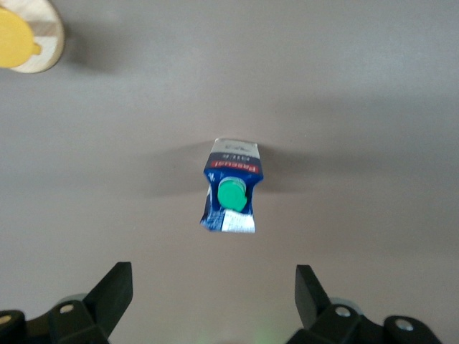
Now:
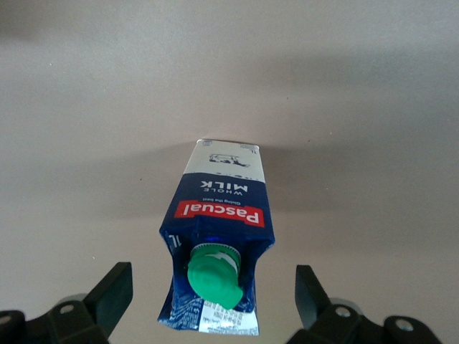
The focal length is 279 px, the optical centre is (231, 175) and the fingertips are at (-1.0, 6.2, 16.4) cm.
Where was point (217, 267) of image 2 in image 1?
[233, 188]
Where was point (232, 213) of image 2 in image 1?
[241, 166]
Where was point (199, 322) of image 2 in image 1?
[222, 224]
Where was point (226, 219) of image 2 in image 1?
[237, 168]
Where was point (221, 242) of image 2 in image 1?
[235, 178]
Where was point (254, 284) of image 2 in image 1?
[252, 202]
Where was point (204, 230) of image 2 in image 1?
[226, 173]
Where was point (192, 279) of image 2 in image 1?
[220, 196]
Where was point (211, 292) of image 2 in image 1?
[229, 201]
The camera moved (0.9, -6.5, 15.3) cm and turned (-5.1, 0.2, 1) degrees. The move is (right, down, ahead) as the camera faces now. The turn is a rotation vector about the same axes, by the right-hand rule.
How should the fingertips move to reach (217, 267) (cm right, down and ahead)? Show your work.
In image 1: (233, 188)
Lens distortion: small
Without the rotation = (233, 188) rotated by (5.1, -0.2, -1) degrees = (232, 163)
Disparity in y = 163 - 267 = -104 px
Pixels from centre = 163 - 175 = -12 px
Depth = (focal length * move down - pixels from centre * move ahead) / disparity = (279 * (-6.5) - (-12) * 15.3) / (-104) = (-1813.5 - (-183.6)) / (-104) = -1629.9 / (-104) = 15.7 cm
Right of the camera = (x - centre x) * depth / focal length = (217 - 231) * 15.7 / 279 = -0.8 cm
Down from the camera = (y - centre y) * depth / focal length = (267 - 175) * 15.7 / 279 = 5.2 cm
Offset = (right, down, depth) - fingertips = (-0.8, 5.2, 15.7) - (-1.0, 6.2, 16.4) = (0.2, -1.0, -0.7) cm
Would closing now pinch that exact spot? maybe
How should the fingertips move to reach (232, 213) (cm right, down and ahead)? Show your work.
In image 1: (241, 166)
Lens distortion: small
Without the rotation = (241, 166) rotated by (5.1, -0.2, -1) degrees = (240, 141)
Disparity in y = 141 - 213 = -72 px
Pixels from centre = 141 - 175 = -34 px
Depth = (focal length * move down - pixels from centre * move ahead) / disparity = (279 * (-6.5) - (-34) * 15.3) / (-72) = (-1813.5 - (-520.2)) / (-72) = -1293.3 / (-72) = 18.0 cm
Right of the camera = (x - centre x) * depth / focal length = (232 - 231) * 18.0 / 279 = 0.1 cm
Down from the camera = (y - centre y) * depth / focal length = (213 - 175) * 18.0 / 279 = 2.5 cm
Offset = (right, down, depth) - fingertips = (0.1, 2.5, 18.0) - (-1.0, 6.2, 16.4) = (1.1, -3.7, 1.6) cm
Would closing now pinch that exact spot? no
